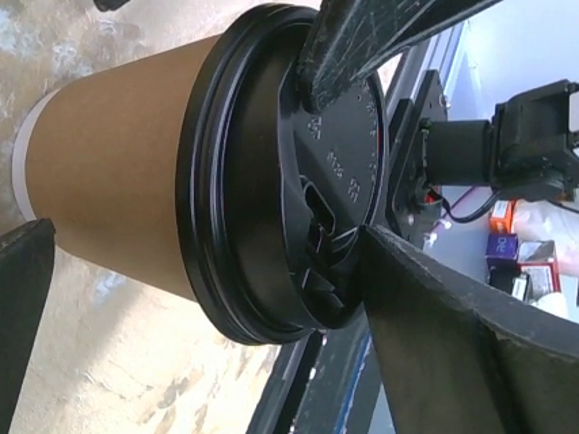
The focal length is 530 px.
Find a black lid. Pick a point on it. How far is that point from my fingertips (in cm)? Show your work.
Where the fingertips would meet: pixel (203, 235), depth ~ 14.8 cm
Black lid: pixel (275, 181), depth ~ 10.8 cm
Forward = object depth - fingertip depth = 10.8 - 14.8 = -4.0 cm
Right of the fingertips ~ 1.7 cm
Down from the fingertips ~ -1.8 cm
Distance = sqrt(forward**2 + right**2 + down**2) = sqrt((-4.0)**2 + 1.7**2 + (-1.8)**2) = 4.7 cm
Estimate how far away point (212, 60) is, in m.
0.120
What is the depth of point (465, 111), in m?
0.705
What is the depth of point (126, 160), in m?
0.130
